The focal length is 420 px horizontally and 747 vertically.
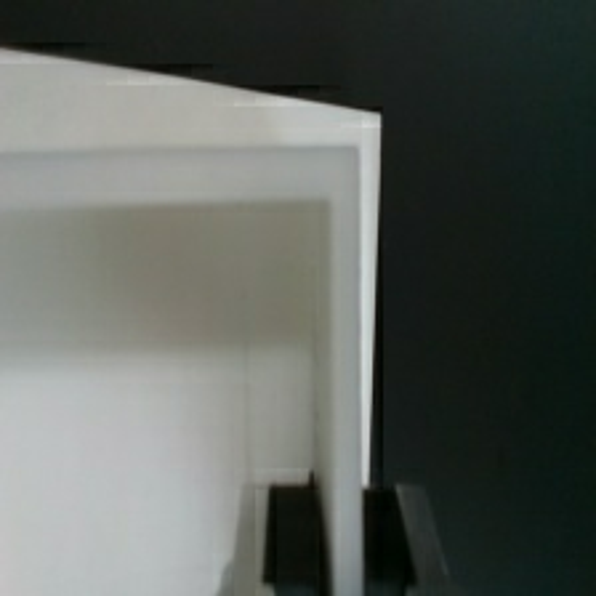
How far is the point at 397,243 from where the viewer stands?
0.645 feet

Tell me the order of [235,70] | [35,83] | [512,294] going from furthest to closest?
1. [512,294]
2. [235,70]
3. [35,83]

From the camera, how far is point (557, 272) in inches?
8.36

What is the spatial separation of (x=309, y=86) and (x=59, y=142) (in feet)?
0.323

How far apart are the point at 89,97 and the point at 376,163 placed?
0.103 meters

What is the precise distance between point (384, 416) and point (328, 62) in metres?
0.095

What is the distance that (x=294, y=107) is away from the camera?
0.156m

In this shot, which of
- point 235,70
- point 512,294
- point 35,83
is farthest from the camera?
point 512,294

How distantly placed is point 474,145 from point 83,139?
0.549 feet

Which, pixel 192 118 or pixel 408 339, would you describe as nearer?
pixel 192 118

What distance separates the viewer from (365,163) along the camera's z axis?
0.531 feet

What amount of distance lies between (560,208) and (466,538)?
0.104 metres

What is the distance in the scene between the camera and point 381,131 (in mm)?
193

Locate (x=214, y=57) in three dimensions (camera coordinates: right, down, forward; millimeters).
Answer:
(-37, -56, 178)

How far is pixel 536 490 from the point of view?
0.707 ft

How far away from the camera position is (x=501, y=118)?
0.203 meters

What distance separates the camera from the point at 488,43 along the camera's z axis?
0.201m

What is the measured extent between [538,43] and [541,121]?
0.069 feet

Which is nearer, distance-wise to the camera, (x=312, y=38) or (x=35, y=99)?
(x=35, y=99)

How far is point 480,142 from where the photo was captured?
0.663 feet

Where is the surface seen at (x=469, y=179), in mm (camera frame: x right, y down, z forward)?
(80, -31, 202)

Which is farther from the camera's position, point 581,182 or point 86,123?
point 581,182

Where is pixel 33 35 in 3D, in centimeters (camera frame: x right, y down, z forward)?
(-10.5, -5.7, 16.5)
